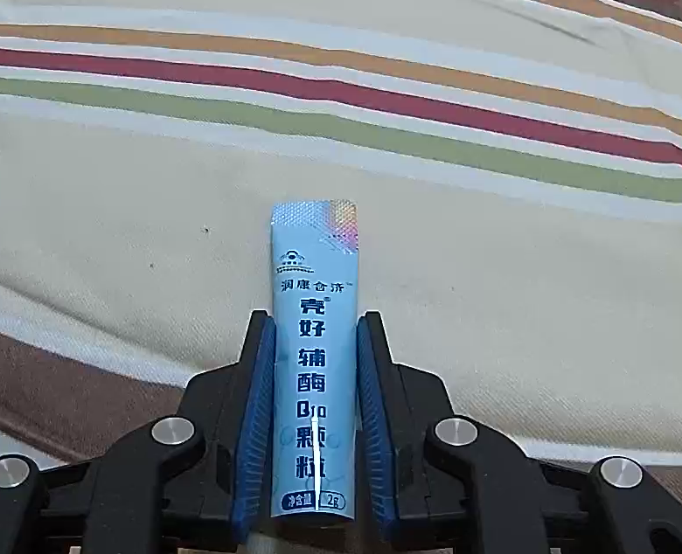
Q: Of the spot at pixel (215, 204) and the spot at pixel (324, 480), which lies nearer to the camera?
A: spot at pixel (324, 480)
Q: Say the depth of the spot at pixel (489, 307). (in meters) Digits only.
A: 0.142
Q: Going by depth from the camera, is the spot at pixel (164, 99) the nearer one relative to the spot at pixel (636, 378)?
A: no
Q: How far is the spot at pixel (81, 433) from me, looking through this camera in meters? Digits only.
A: 0.117
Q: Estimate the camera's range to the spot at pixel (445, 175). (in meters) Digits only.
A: 0.166
